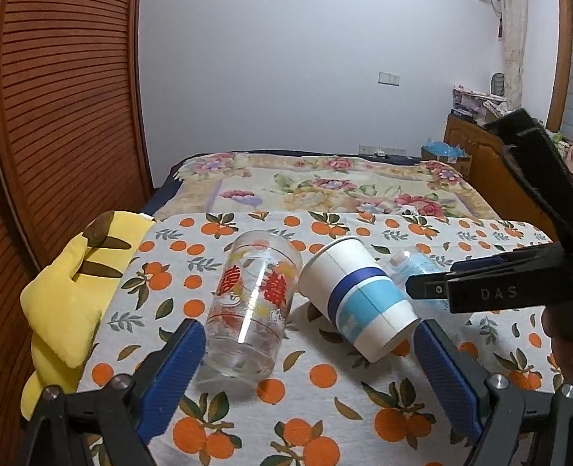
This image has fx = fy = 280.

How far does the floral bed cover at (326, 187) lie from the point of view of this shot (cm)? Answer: 108 cm.
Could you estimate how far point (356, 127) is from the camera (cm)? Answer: 206 cm.
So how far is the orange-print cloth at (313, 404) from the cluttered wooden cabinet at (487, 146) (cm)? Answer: 210 cm.
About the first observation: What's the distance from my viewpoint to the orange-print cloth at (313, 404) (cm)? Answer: 17 cm.
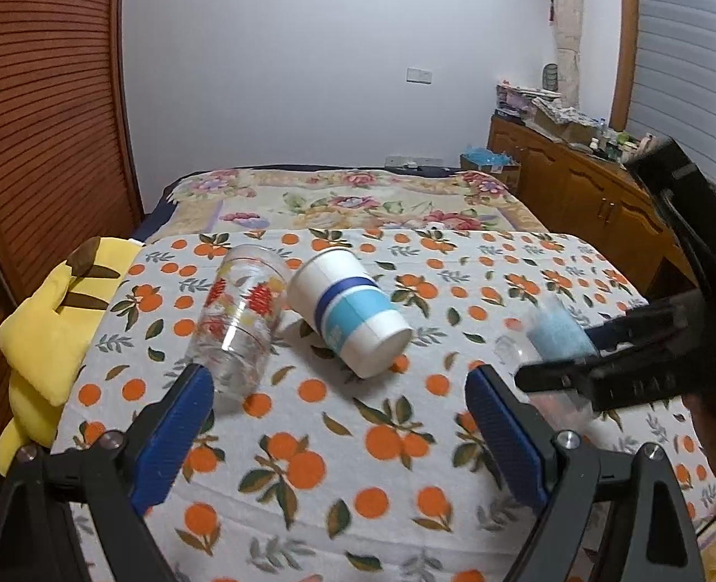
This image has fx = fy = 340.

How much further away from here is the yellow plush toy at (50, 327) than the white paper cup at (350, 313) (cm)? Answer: 8 cm.
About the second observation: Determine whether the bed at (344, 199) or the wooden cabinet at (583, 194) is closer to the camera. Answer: The bed.
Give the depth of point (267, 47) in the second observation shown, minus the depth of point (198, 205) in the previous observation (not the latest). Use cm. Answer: 66 cm.
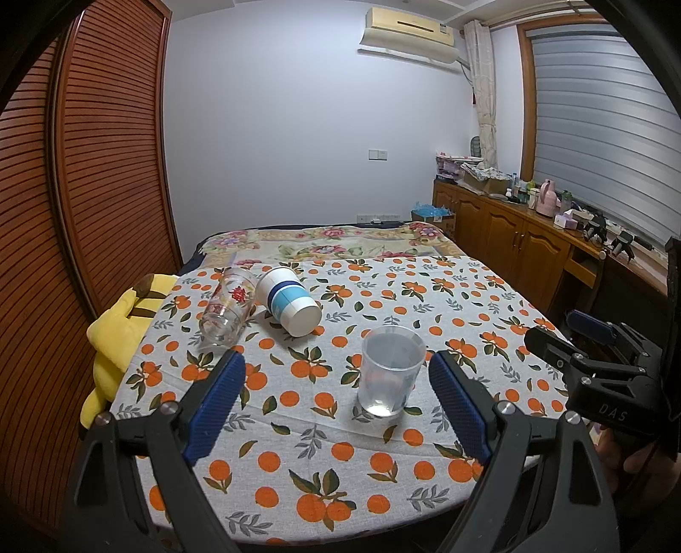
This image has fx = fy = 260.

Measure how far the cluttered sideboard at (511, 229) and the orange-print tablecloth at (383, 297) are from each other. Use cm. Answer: 160 cm.
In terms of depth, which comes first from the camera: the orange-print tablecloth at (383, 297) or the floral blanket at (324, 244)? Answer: The orange-print tablecloth.
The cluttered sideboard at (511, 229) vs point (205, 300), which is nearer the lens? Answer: Point (205, 300).
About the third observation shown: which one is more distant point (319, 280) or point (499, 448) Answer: Point (319, 280).
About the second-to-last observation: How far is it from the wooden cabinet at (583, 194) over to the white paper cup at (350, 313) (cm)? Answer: 181 cm.
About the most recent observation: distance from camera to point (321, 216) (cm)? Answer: 232 cm.
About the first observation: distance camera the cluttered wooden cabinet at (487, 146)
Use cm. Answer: 156 cm.
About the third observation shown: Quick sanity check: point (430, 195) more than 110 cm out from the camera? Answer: Yes.
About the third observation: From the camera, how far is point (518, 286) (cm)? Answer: 150 cm.
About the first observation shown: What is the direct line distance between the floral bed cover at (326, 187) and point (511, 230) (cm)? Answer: 76 cm.
